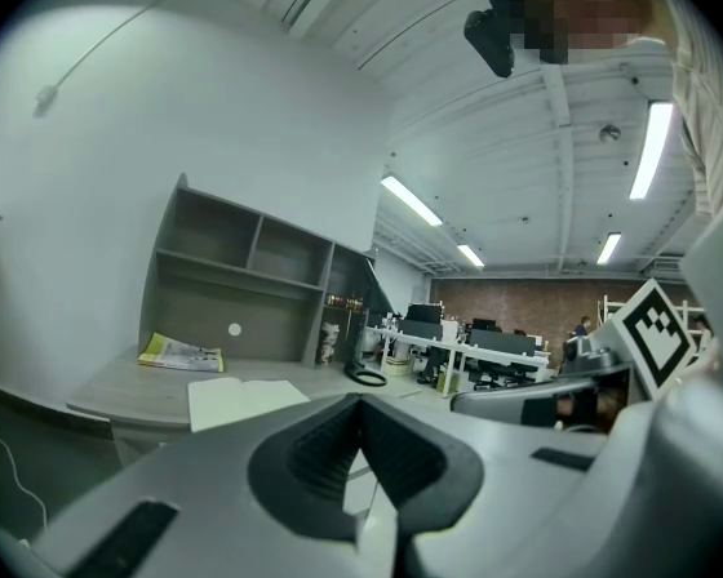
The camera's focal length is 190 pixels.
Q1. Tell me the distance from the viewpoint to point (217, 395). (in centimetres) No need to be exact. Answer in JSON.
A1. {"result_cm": 35}

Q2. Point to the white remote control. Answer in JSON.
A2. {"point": null}

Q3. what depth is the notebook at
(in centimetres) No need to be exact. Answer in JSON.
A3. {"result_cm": 38}

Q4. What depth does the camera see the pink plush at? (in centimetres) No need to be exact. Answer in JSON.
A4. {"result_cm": null}

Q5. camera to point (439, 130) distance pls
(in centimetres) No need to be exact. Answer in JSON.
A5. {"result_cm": 164}

